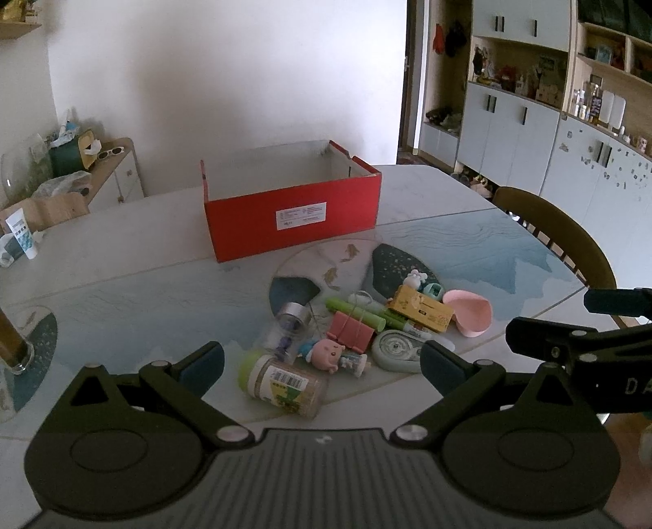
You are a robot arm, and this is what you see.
> What's the camera's distance to the red box located at (291, 207), in m? Format: JSON
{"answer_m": 0.431}
> Would you say the green-capped jar located at (284, 385) lies more than 0.6 m from where the camera is? Format: JSON
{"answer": false}
> What distance is the spot at (436, 34) from the camera at, in m? Format: JSON
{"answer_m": 2.145}
> What's the depth of the spot at (339, 283) in this frame, in m? Format: JSON
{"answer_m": 0.416}
> Out of the spot at (528, 272) and the spot at (264, 13), which one is the farther away? Format: JSON
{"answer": "spot at (264, 13)"}
